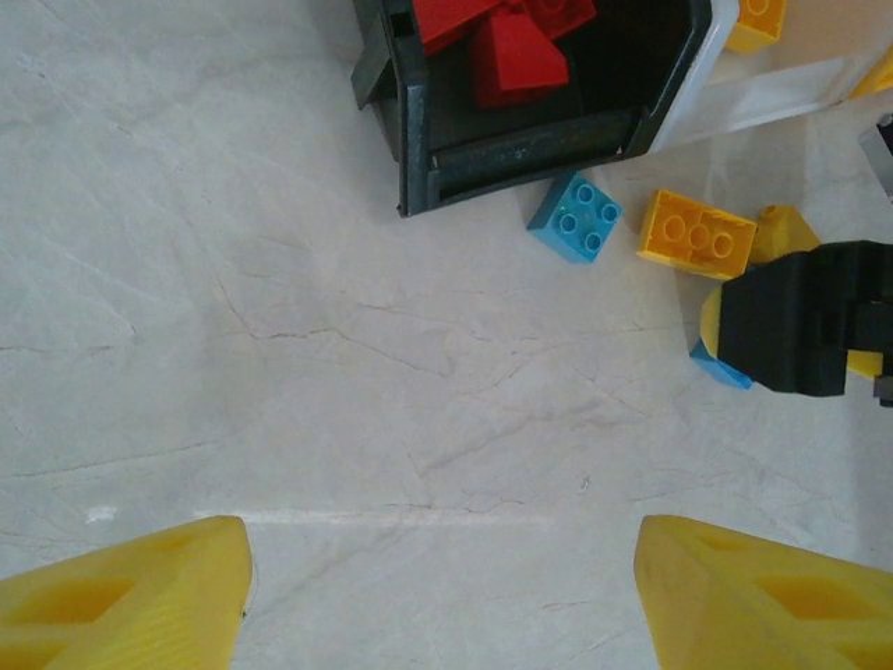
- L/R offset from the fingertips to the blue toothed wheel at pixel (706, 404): not found
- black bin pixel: (544, 140)
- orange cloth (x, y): no orange cloth in this image
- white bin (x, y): (782, 95)
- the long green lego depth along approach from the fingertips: not in the image
